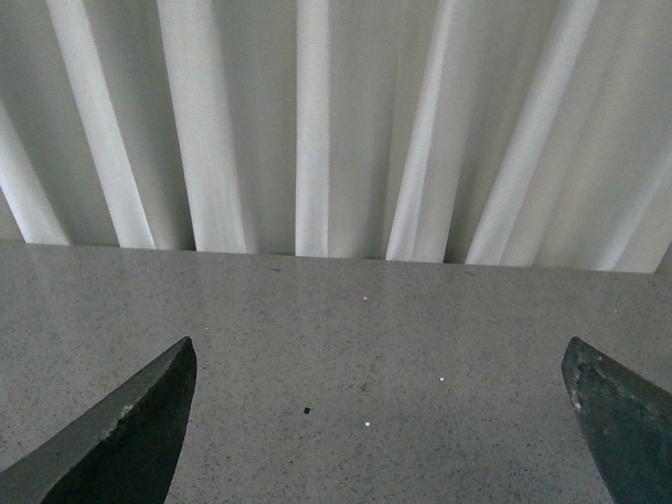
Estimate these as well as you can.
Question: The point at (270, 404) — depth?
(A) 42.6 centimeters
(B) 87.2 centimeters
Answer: A

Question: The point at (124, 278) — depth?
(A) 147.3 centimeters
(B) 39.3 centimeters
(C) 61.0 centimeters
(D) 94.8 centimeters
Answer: C

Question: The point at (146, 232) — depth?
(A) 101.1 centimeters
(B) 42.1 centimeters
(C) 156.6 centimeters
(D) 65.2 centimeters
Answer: D

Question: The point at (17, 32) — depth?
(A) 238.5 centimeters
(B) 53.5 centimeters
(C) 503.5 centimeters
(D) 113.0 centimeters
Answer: B

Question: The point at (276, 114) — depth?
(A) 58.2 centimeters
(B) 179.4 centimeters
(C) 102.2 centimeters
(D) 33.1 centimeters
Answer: A

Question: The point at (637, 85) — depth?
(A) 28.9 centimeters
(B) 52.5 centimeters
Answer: B

